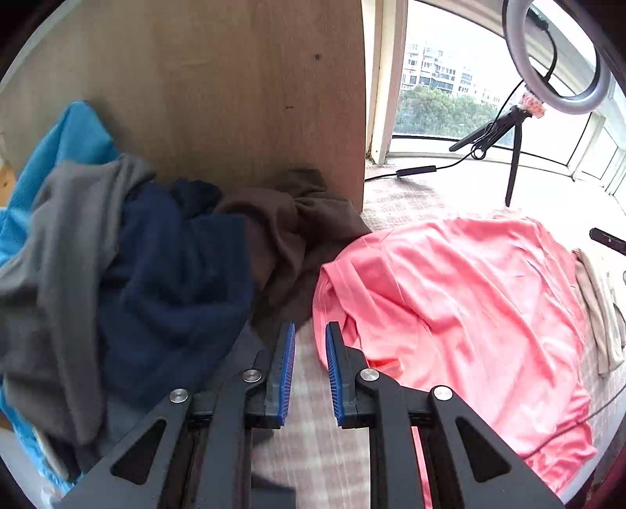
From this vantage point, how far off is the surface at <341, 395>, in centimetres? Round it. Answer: roughly 7 cm
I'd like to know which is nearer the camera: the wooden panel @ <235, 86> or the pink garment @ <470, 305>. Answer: the wooden panel
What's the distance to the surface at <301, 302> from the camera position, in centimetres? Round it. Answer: roughly 25 cm
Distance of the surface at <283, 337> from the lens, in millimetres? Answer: roughly 97 mm
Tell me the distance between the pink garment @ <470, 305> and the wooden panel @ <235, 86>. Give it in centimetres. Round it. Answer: roughly 36 cm
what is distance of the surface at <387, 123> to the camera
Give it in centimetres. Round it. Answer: roughly 33 cm
